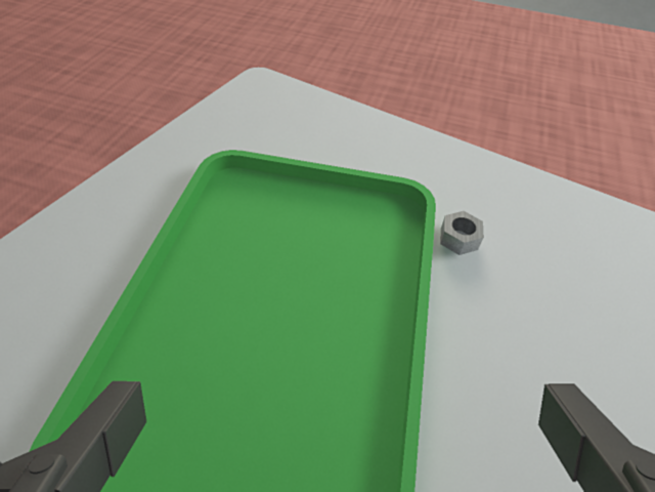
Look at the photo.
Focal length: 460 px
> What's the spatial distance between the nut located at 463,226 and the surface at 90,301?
I'd say 18.3 centimeters.
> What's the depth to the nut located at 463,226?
It's about 23.8 centimeters away.
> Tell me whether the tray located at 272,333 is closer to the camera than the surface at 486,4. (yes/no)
yes
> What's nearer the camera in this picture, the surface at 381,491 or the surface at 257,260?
The surface at 381,491 is nearer the lens.
